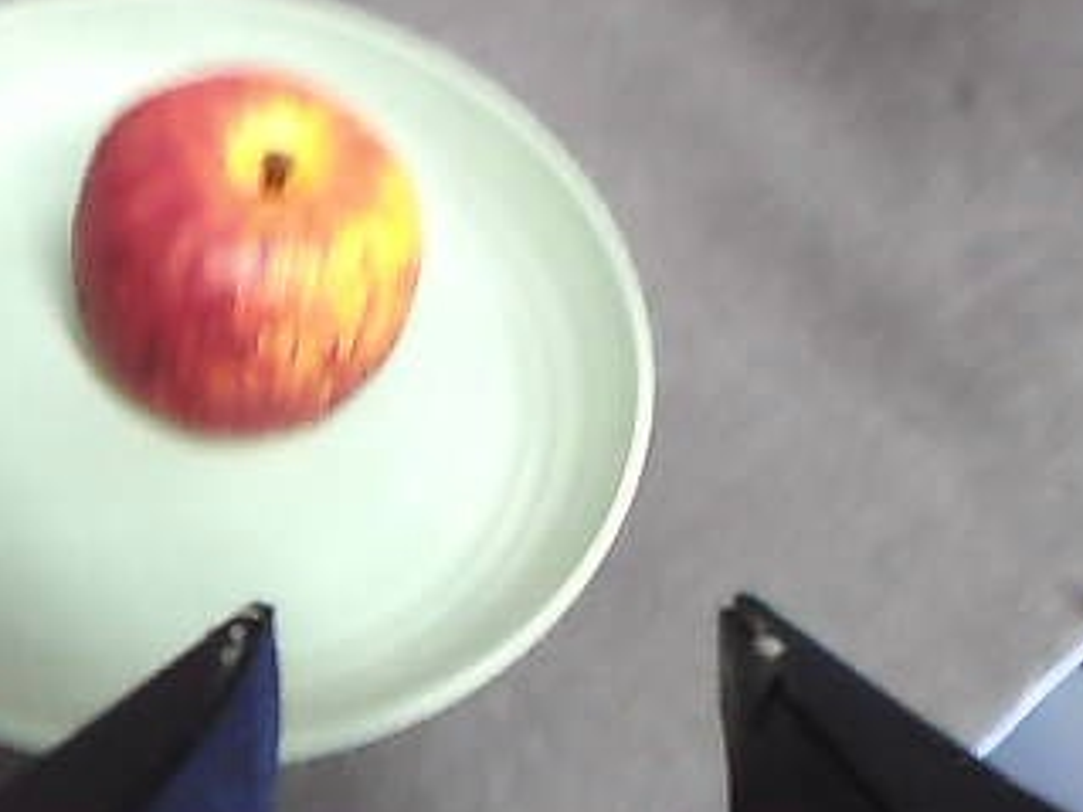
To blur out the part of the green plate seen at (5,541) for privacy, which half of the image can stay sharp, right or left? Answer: right
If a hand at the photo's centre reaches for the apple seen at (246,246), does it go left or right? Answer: left
